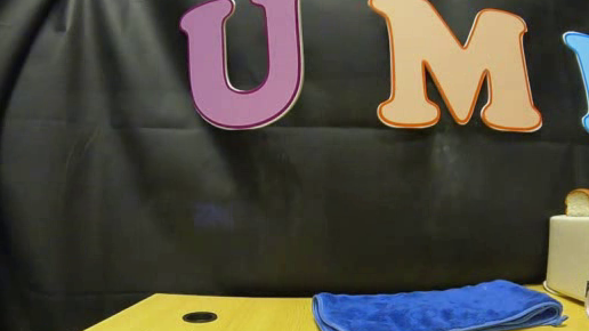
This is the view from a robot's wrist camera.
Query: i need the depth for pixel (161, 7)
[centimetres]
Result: About 71.3 centimetres.
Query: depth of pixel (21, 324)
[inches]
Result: About 20.5 inches.
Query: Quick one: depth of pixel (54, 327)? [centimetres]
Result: About 56.0 centimetres.
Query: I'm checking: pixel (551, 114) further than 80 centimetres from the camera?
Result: No.
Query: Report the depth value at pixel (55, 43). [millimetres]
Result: About 614 millimetres.
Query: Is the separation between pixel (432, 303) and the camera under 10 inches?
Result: No.
